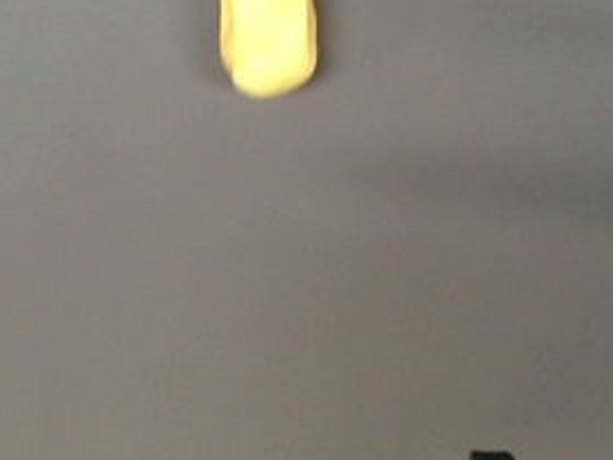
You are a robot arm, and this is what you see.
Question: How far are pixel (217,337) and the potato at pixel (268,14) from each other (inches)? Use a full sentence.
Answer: The segment joining pixel (217,337) and the potato at pixel (268,14) has a length of 9.5 inches.

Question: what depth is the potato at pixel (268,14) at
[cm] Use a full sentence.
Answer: In camera coordinates, the potato at pixel (268,14) has a depth of 47.9 centimeters.

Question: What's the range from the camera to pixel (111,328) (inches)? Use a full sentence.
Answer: Pixel (111,328) is at a depth of 24.1 inches.

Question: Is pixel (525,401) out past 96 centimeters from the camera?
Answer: No

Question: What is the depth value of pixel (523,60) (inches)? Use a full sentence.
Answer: Pixel (523,60) has a depth from the camera of 20.8 inches.

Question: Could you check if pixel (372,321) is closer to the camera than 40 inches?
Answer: Yes

